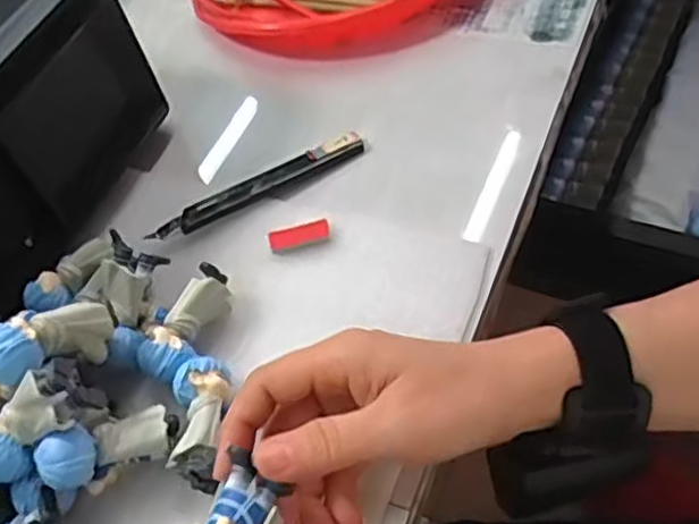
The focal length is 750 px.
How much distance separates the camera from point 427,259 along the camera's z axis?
403mm

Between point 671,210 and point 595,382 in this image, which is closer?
point 595,382

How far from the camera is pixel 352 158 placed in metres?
0.454

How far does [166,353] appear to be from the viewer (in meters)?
0.362

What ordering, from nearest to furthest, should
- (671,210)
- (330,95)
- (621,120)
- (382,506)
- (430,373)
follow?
1. (430,373)
2. (382,506)
3. (330,95)
4. (671,210)
5. (621,120)

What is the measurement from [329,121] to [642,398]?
266mm

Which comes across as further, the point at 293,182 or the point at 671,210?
the point at 671,210

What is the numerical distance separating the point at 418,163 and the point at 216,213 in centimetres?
12.4

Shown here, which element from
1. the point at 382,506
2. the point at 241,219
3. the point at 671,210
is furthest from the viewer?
the point at 671,210

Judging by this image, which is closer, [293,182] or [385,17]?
[293,182]

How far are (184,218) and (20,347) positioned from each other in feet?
0.456

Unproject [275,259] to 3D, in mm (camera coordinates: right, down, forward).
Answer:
(-41, -2, 415)

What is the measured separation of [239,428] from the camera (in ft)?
0.964

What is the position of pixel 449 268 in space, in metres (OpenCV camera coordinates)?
(0.053, 0.003, 0.398)

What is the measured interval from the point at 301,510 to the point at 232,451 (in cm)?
4.5

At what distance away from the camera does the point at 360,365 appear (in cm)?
29.0

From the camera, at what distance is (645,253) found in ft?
1.874

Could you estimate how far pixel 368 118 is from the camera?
472mm

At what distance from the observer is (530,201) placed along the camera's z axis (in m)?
0.429

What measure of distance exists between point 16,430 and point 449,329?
0.206 m

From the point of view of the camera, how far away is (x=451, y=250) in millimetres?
404

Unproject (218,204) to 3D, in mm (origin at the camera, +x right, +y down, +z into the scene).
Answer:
(-77, -34, 435)

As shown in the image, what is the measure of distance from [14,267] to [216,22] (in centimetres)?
23.8
